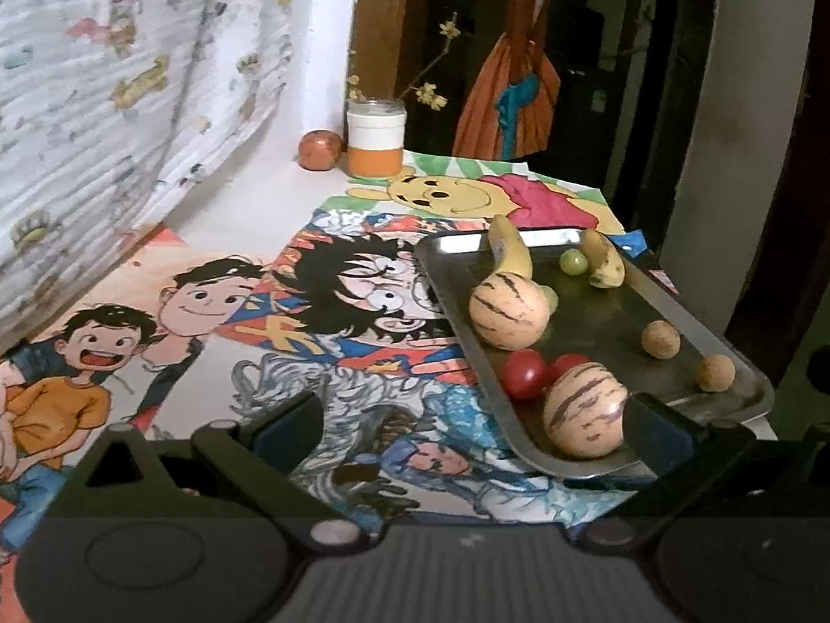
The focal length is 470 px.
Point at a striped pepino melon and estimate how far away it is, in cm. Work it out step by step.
Pixel: (508, 308)
Edge pixels: (471, 295), (545, 327)
Apparent span = √((545 − 471)² + (327 − 295)²) = 81 px
True span ≈ 5.4 cm
Depth = focal length × true span ÷ apparent span = 470 × 5.4 ÷ 81 = 31.3 cm
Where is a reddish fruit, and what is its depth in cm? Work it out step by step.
Pixel: (522, 376)
Edge pixels: (523, 349), (523, 400)
Apparent span = 400 − 349 = 51 px
True span ≈ 3.1 cm
Depth = focal length × true span ÷ apparent span = 470 × 3.1 ÷ 51 = 28.6 cm
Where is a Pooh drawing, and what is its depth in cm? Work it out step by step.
Pixel: (529, 202)
Edge pixels: (388, 182), (612, 213)
Apparent span = √((612 − 388)² + (213 − 182)²) = 226 px
True span ≈ 32.6 cm
Depth = focal length × true span ÷ apparent span = 470 × 32.6 ÷ 226 = 67.8 cm
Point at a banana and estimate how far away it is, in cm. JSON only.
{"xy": [512, 256], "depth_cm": 39.7}
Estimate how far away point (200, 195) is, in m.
0.448
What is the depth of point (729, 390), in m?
0.298
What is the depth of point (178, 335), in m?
0.282
